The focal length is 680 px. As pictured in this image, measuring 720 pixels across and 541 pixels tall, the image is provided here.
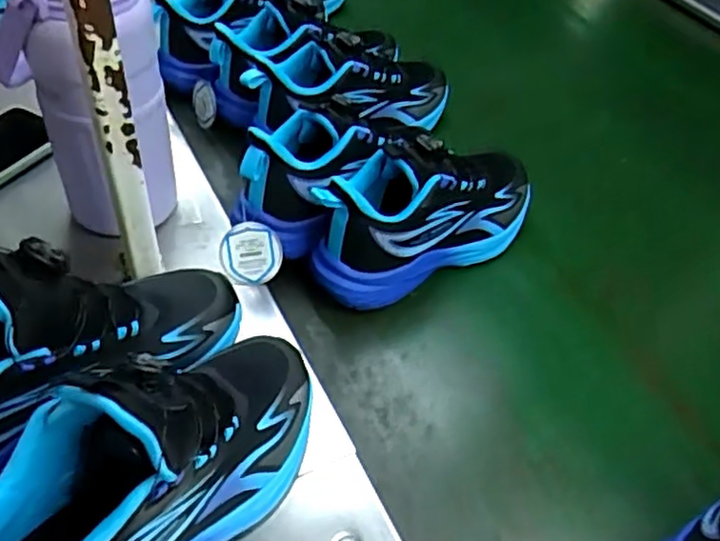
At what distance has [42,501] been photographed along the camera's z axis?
0.346m

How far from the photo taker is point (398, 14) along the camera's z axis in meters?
0.956

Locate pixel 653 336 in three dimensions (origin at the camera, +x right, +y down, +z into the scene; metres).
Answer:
(0.239, 0.054, 0.550)

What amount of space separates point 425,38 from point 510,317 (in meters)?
0.551

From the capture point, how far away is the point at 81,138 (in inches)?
19.17

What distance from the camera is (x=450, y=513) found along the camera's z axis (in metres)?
0.438

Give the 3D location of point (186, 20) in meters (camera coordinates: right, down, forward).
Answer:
(-0.179, -0.258, 0.696)

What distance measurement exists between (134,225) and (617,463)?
1.222ft

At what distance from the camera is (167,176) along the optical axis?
562 millimetres

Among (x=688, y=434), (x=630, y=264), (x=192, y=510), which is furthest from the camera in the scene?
(x=630, y=264)

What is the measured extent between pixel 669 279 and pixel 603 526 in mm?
240

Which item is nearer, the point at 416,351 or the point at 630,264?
the point at 416,351

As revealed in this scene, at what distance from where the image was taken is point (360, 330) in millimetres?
535

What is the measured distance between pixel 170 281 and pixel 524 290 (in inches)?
11.61

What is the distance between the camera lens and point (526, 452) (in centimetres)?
47.3

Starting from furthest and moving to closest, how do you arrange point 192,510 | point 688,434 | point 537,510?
point 688,434
point 537,510
point 192,510

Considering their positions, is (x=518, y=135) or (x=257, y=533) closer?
(x=257, y=533)

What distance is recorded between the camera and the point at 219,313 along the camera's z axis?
1.496 feet

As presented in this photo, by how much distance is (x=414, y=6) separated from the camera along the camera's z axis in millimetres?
955

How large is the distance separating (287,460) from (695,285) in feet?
1.280

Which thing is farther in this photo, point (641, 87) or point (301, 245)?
point (641, 87)

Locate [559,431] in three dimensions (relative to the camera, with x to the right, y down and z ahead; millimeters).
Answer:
(144, 117, 488)

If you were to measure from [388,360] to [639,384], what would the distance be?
0.642 ft
